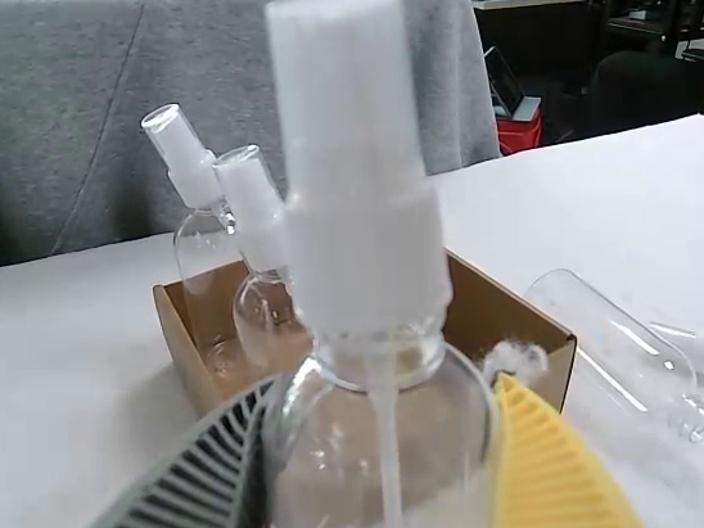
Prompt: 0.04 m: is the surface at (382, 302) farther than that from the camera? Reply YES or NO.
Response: YES

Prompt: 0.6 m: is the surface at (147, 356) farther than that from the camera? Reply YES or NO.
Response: NO

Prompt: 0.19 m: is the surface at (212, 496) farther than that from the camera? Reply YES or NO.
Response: NO

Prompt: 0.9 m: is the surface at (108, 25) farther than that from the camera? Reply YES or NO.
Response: NO

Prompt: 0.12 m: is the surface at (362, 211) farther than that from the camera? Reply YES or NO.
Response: NO

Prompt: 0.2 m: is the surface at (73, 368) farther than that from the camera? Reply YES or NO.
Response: YES

